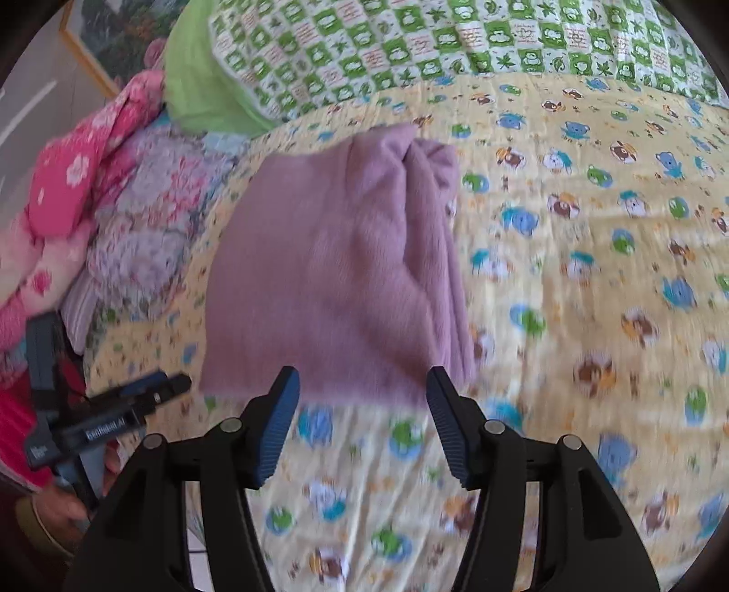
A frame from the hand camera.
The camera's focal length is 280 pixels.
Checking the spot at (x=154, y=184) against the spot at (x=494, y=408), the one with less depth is the spot at (x=494, y=408).
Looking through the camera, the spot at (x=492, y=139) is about 23.9 centimeters away.
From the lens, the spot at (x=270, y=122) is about 47.7 centimeters away.
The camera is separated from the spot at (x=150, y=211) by 43.0 centimeters.
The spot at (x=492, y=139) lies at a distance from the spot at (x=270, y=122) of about 45.3 centimeters.
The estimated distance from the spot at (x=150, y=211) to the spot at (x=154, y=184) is 6.9 centimeters.
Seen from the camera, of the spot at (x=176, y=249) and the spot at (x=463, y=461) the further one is the spot at (x=176, y=249).
